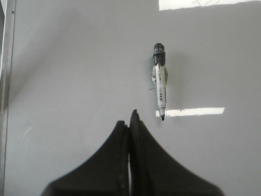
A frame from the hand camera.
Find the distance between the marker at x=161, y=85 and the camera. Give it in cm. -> The camera is 35.0 centimeters from the marker at x=161, y=85.
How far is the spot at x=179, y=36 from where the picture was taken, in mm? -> The spot at x=179, y=36 sits about 389 millimeters away.
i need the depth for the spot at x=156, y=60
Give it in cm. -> 35.6 centimeters or so.
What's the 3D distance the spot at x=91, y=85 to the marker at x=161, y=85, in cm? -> Around 13.4 centimeters.
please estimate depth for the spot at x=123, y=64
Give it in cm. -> It's roughly 38.7 centimeters from the lens.
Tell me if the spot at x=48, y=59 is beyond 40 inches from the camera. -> No
